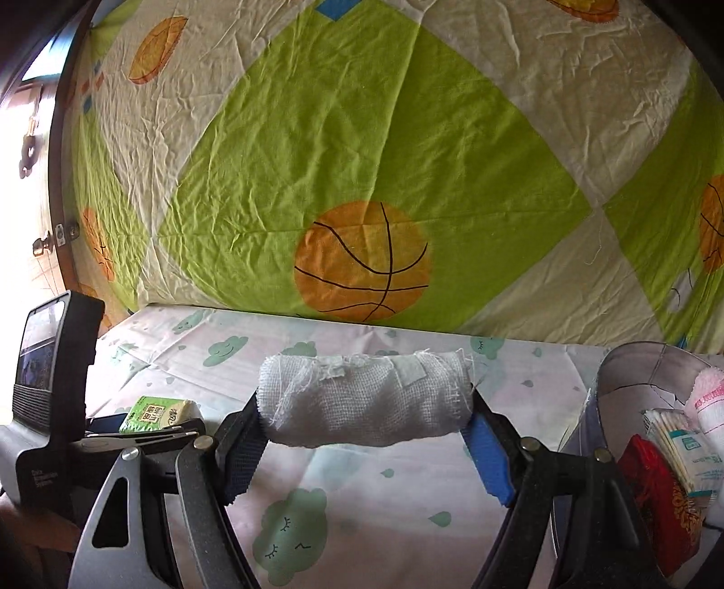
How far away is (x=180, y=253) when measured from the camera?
1.062 ft

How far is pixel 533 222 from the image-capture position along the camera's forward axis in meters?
0.223

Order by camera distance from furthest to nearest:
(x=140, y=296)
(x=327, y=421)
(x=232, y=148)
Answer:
(x=140, y=296) > (x=232, y=148) > (x=327, y=421)

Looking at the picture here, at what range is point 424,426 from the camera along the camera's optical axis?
0.293 feet

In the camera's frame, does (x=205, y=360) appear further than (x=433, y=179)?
Yes

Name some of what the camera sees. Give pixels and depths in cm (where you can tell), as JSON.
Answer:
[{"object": "grey fabric basket", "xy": [634, 376]}, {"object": "red packet", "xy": [652, 490]}, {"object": "white gauze roll", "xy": [364, 401], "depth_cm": 8.8}, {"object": "bed sheet", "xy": [362, 508], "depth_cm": 14.3}, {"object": "pink-and-white cloth", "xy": [706, 399]}]

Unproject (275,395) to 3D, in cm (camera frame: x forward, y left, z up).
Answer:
(8.8, 3.1, -2.8)

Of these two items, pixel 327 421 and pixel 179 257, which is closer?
pixel 327 421

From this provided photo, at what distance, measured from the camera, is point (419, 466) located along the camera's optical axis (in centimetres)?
17.1

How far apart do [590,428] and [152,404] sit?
32.3 centimetres

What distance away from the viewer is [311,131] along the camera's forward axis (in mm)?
218

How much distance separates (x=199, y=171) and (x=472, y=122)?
299 mm

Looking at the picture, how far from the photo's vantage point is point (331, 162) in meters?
0.230

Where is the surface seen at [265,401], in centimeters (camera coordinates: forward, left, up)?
(8.8, 3.5, -3.1)

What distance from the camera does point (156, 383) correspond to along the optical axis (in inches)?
9.43

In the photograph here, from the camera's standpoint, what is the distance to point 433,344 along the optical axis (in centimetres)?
30.3

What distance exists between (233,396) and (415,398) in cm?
21.0

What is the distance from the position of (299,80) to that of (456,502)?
36.9 centimetres
